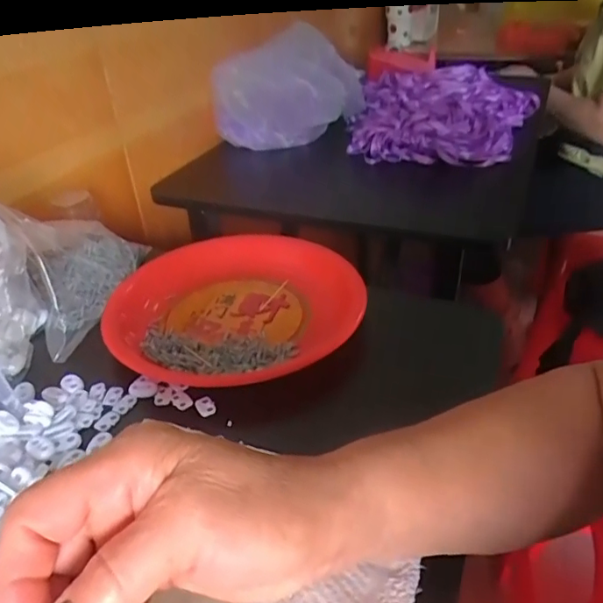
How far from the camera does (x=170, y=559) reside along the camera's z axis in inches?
7.27

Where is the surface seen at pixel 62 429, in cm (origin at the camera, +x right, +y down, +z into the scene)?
(-17.1, 9.2, 39.1)

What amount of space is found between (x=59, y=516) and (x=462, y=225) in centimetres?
92.3

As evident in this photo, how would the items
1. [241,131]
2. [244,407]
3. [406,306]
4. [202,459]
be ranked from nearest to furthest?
[202,459] < [244,407] < [406,306] < [241,131]

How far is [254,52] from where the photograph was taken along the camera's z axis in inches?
31.56

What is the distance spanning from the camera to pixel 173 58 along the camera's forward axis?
33.52 inches

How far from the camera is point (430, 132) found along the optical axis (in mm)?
773

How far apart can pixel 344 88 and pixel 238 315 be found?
51.1 centimetres

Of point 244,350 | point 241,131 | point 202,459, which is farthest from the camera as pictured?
point 241,131

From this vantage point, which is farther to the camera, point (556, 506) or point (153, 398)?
point (153, 398)

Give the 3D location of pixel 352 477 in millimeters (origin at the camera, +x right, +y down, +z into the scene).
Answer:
(21, 73, 229)

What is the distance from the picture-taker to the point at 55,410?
1.338 ft

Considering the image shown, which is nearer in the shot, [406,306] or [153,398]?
[153,398]

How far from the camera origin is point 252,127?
2.695 feet

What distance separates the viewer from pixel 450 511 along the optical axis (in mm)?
264

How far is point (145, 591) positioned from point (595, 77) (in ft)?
4.826

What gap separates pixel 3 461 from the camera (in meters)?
0.357

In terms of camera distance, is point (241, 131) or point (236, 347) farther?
point (241, 131)

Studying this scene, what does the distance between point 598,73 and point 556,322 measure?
1.965ft

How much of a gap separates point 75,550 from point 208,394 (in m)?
0.211

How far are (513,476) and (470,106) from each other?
722mm

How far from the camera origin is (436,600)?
29.2cm

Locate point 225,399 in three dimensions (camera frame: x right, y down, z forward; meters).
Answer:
(-0.057, 0.073, 0.409)
